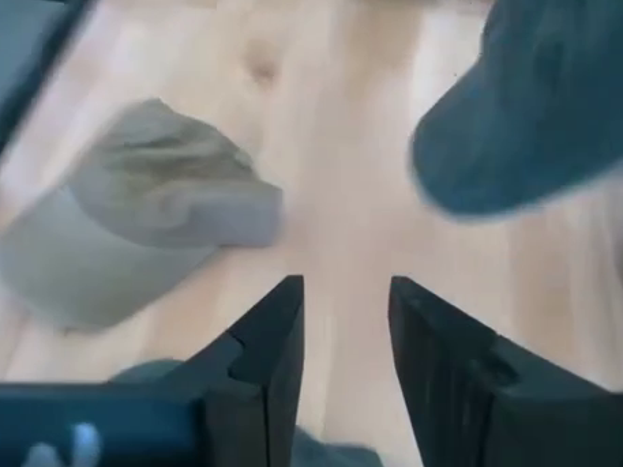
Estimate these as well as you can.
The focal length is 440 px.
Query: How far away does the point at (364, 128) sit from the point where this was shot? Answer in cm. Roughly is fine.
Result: 43 centimetres
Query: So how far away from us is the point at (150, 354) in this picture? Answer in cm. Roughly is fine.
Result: 33 centimetres
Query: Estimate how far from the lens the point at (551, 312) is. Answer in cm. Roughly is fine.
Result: 36 centimetres
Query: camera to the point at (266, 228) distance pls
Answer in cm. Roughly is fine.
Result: 35 centimetres
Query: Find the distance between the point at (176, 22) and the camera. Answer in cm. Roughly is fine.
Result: 50 centimetres
